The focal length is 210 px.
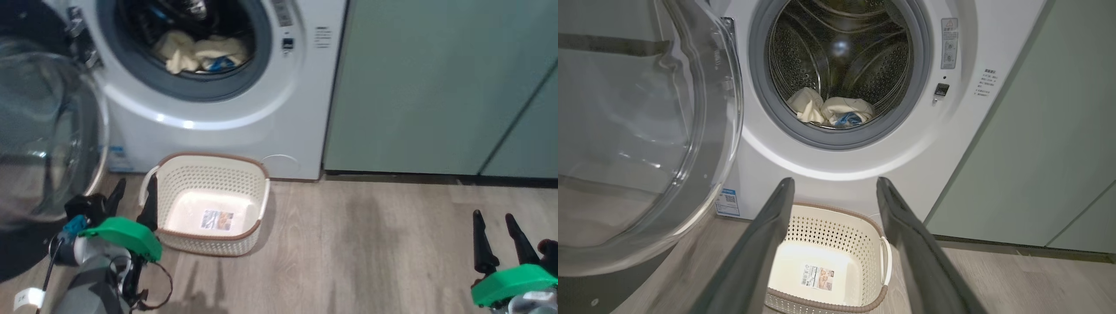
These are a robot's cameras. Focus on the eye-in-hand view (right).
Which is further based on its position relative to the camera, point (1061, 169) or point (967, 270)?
point (967, 270)

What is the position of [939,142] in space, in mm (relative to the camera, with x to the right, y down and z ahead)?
(216, -21, 444)

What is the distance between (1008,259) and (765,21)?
38.08 inches

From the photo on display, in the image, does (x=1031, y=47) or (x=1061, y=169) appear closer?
(x=1031, y=47)

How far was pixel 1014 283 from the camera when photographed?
0.622 m

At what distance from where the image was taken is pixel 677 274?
0.529 meters

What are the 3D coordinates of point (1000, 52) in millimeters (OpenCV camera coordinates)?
(269, -166, 339)

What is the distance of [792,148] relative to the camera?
19.64 inches

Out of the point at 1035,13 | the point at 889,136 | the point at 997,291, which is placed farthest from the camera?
the point at 997,291

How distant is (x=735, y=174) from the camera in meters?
0.536

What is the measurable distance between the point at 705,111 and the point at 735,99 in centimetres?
6.0

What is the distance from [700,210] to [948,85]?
0.444 m

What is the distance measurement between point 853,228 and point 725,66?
477mm

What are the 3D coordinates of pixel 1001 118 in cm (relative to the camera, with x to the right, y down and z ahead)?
(32.0, -6.7, 40.6)

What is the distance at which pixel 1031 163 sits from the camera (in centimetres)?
46.3

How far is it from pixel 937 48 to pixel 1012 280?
2.408 feet

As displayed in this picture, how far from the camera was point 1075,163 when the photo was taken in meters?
0.456

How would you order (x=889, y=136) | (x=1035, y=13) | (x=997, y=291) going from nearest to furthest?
(x=1035, y=13) < (x=889, y=136) < (x=997, y=291)

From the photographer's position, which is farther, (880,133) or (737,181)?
(737,181)

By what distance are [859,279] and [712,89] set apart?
1.794 feet

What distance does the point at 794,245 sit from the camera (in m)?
0.614

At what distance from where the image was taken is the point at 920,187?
51.9 centimetres

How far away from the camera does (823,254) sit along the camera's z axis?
1.991ft
